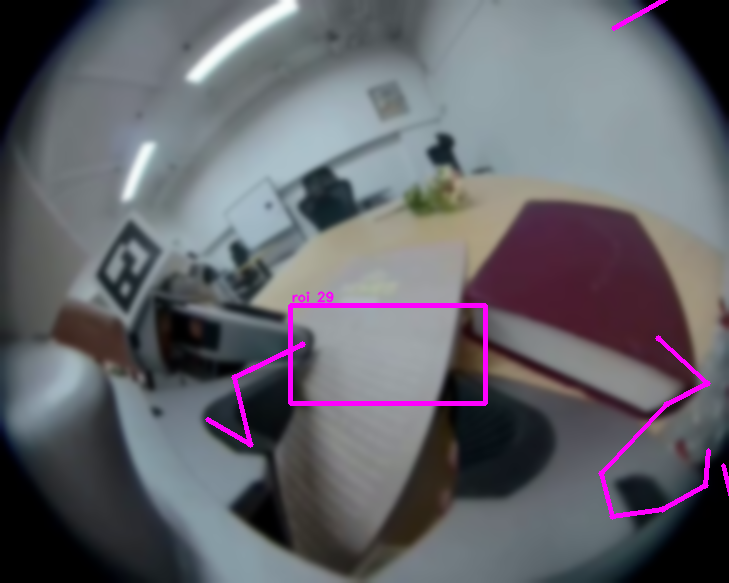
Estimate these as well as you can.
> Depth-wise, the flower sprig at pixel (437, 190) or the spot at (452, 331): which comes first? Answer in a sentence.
Of the two, the flower sprig at pixel (437, 190) and the spot at (452, 331), the one nearest the camera is the spot at (452, 331).
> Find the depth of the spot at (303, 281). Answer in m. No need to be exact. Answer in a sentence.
From the lens, the spot at (303, 281) is about 0.4m away.
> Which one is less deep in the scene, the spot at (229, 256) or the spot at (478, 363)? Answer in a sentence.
In the depth comparison of the spot at (229, 256) and the spot at (478, 363), the closer one is the spot at (478, 363).
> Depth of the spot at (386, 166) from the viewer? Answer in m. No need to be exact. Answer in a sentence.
Along the camera's viewing axis, the spot at (386, 166) is 2.3m out.
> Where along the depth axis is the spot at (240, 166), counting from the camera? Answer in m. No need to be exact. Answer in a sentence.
Seen from the camera, the spot at (240, 166) lies at a depth of 2.2m.
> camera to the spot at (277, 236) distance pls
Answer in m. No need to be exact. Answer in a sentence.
From the lens, the spot at (277, 236) is about 2.9m away.
